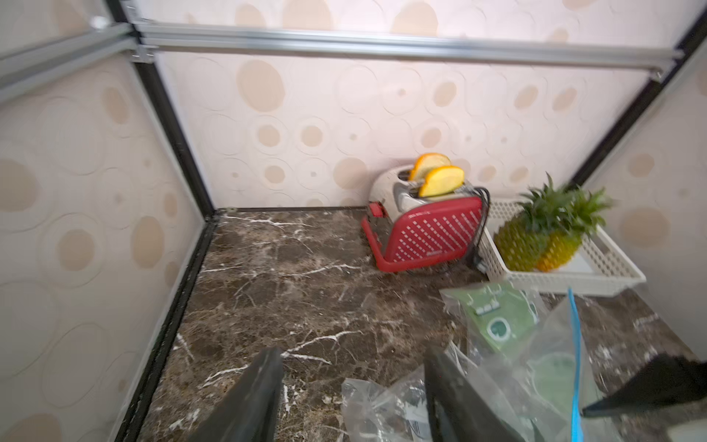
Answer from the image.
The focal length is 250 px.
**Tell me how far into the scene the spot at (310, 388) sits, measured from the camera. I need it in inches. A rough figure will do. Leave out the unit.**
18

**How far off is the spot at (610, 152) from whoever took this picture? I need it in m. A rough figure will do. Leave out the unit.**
0.75

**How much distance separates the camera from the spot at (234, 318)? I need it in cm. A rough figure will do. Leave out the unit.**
53

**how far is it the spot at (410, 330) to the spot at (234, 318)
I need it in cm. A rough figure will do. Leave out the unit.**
38

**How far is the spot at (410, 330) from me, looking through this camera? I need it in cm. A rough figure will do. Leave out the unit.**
54

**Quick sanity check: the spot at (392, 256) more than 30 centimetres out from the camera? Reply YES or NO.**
YES.

